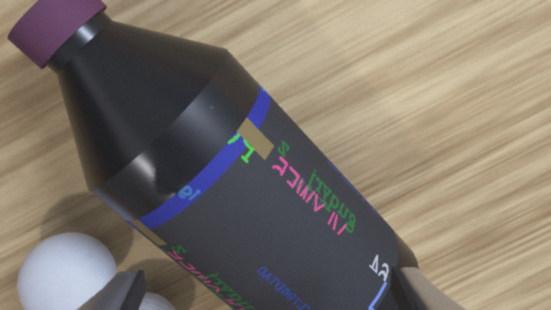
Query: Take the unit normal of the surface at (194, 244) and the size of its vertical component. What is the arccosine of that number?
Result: ~24 degrees
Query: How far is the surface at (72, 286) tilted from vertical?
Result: ~56 degrees
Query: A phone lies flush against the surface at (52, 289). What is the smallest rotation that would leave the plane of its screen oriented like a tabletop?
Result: ~23 degrees
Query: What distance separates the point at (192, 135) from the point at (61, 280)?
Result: ~0.095 meters
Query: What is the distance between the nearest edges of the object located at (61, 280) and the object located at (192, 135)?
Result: ~0.032 meters
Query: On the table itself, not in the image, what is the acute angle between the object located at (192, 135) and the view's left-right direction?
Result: ~49 degrees
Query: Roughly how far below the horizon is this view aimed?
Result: ~67 degrees
